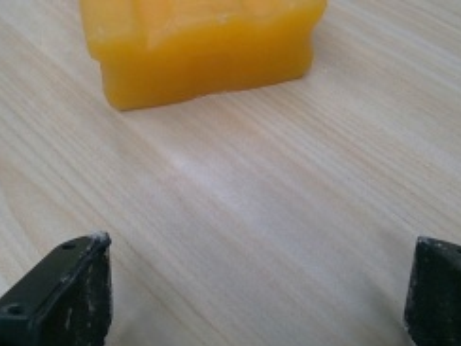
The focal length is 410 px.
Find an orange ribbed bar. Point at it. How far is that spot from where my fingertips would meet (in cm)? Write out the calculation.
Where the fingertips would meet: at (250, 250), depth: about 11.2 cm
Orange ribbed bar: at (178, 50), depth: about 12.2 cm
Forward = object depth - fingertip depth = 12.2 - 11.2 = 1.0 cm
Right of the fingertips: about -2.1 cm
Down from the fingertips: about -5.9 cm
Straight-line distance = sqrt(forward^2 + right^2 + down^2) = sqrt(1.0^2 + (-2.1)^2 + (-5.9)^2) = 6.3 cm
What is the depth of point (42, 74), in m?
0.15
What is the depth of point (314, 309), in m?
0.11
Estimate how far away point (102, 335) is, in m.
0.10
